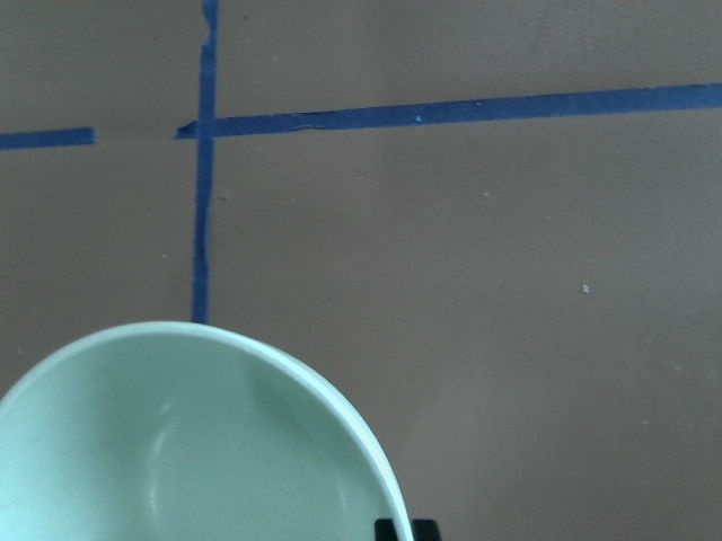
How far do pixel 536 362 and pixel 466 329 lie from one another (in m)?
0.032

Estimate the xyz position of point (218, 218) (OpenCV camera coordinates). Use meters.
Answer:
(-0.075, -0.026, 0.271)

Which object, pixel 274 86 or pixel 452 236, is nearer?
pixel 452 236

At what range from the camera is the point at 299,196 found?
259 mm

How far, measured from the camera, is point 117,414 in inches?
7.19

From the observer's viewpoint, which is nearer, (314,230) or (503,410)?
(503,410)

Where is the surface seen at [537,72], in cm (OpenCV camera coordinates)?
(7.8, -8.7, 23.1)

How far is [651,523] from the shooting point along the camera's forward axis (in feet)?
0.692

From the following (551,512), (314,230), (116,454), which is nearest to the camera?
(116,454)

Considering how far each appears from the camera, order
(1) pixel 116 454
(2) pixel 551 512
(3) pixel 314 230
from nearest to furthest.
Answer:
(1) pixel 116 454
(2) pixel 551 512
(3) pixel 314 230

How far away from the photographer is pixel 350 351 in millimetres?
249

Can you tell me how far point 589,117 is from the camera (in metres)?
0.225

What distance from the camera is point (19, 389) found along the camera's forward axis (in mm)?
172

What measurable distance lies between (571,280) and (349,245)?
0.101m

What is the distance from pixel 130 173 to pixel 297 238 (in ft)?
0.348

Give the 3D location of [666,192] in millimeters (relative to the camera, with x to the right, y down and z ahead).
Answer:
(126, -32, 215)

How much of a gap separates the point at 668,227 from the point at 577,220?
0.035m

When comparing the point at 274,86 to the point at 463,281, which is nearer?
the point at 463,281

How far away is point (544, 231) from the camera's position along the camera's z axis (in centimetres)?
22.7

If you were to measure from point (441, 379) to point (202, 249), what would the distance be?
139 mm

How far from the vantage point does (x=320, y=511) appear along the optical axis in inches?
7.39

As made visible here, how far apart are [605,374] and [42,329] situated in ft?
0.972

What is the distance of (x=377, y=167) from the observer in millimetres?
249
